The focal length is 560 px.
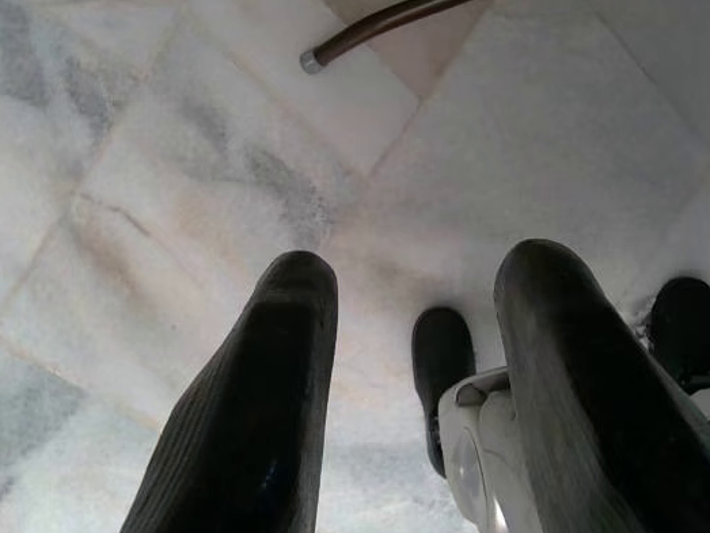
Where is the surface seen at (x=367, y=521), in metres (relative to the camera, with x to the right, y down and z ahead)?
(0.015, 0.299, 0.664)

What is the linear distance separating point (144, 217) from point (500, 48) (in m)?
0.462

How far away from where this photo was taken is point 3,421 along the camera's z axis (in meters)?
0.684

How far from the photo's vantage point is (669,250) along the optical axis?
638mm

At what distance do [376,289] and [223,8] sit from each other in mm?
378

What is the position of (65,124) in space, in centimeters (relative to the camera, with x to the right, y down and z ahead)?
(-34.3, -17.0, 67.0)

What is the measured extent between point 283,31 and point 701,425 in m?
0.669

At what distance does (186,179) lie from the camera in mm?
662

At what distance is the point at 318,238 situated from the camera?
655mm

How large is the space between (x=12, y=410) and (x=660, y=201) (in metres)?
0.803

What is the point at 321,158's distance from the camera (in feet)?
2.137

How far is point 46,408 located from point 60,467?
0.071 m

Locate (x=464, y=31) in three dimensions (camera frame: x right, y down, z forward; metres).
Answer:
(0.128, -0.274, 0.635)

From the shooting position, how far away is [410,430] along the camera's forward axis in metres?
0.658

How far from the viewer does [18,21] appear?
67.2 centimetres

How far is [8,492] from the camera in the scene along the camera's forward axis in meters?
0.687

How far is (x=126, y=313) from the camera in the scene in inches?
26.44

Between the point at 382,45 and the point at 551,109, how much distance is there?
0.695ft
